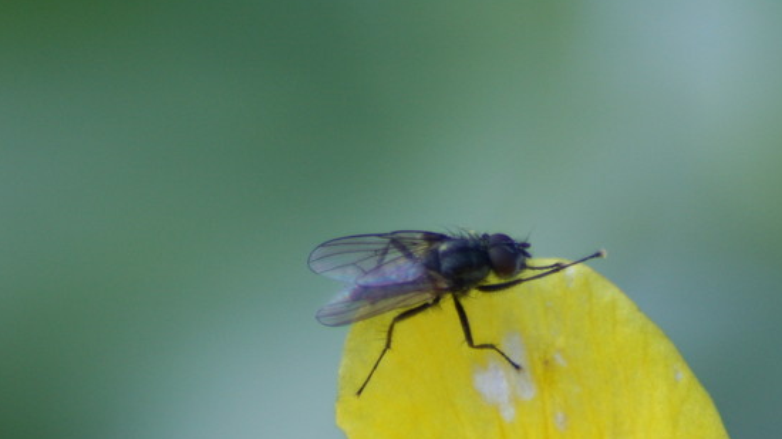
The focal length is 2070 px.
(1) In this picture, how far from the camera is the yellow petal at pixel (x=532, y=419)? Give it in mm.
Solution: About 60 millimetres.
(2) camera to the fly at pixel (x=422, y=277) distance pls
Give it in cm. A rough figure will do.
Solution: Approximately 6 centimetres.
